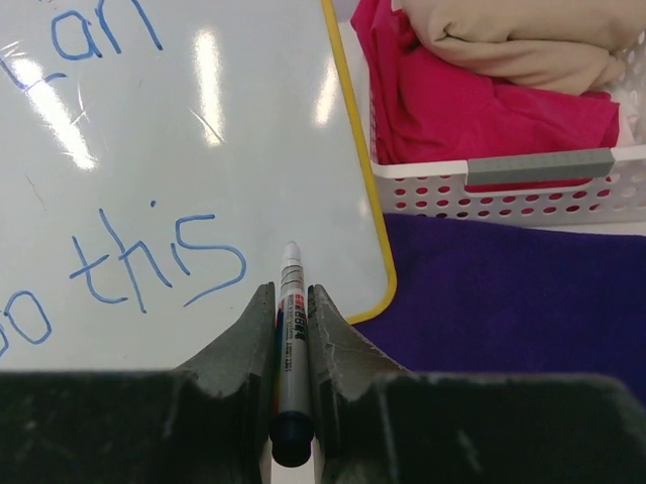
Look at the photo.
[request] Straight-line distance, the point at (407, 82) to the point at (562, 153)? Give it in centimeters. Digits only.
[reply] 13.0
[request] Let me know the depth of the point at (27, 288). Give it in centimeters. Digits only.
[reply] 26.5
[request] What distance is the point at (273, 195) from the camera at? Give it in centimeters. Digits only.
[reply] 26.6
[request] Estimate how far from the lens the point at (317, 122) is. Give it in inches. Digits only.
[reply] 10.1
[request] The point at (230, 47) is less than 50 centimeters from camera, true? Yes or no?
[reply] yes
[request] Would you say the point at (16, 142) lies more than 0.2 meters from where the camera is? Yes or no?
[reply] yes
